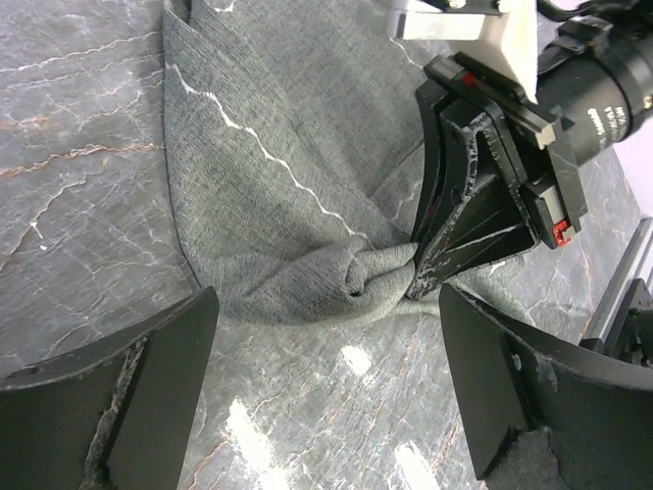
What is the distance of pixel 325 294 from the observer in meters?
0.194

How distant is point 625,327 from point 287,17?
0.479 metres

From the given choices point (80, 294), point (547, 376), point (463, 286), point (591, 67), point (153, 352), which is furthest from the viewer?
point (463, 286)

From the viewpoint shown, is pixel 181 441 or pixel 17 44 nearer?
pixel 181 441

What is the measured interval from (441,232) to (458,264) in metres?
0.033

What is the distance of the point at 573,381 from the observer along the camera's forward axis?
0.067 meters

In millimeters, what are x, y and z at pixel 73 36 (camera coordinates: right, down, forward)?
(-115, -93, 176)

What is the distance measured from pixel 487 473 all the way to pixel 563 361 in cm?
4.6

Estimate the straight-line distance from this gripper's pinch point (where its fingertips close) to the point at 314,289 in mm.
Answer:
45

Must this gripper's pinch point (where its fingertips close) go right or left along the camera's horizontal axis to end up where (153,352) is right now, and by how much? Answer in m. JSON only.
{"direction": "left", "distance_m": 0.042}

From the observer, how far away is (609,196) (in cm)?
56.1

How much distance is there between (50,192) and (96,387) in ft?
0.383

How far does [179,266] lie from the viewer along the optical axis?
18.0 cm

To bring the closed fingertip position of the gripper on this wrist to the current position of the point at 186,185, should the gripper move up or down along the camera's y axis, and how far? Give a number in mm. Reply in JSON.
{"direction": "up", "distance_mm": 47}

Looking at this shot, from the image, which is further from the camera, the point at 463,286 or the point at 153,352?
the point at 463,286

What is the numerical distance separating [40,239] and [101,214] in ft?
0.077

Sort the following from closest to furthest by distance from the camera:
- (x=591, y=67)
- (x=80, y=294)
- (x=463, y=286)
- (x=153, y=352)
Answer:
(x=153, y=352), (x=80, y=294), (x=591, y=67), (x=463, y=286)

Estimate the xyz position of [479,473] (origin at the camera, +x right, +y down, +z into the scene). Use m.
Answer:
(0.041, 0.063, 0.111)

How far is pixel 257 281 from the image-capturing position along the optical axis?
0.195m

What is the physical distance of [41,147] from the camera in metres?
0.158

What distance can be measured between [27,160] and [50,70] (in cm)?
4.2

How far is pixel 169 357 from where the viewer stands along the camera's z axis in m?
0.106

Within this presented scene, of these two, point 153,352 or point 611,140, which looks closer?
point 153,352

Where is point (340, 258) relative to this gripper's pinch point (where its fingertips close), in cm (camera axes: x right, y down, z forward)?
(0.6, -1.3, 4.9)

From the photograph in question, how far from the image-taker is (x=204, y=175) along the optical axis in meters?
0.192

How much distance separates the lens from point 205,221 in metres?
0.191

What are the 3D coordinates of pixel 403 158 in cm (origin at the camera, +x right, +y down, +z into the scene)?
(5.2, -6.4, 29.4)
